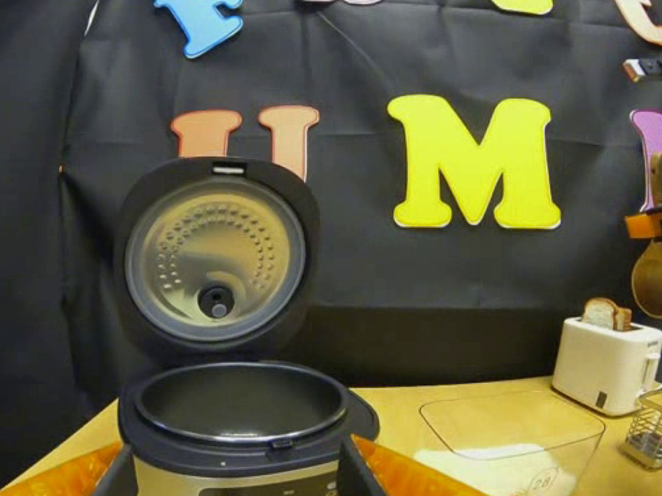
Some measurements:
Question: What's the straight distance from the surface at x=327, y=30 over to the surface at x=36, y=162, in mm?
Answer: About 738 mm

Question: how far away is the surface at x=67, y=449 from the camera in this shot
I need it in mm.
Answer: About 387 mm

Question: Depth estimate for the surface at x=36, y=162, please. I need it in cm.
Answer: About 74.5 cm

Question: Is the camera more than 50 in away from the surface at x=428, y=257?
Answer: No

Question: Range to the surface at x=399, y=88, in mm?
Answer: About 777 mm

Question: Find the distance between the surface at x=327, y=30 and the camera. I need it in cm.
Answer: About 82.2 cm

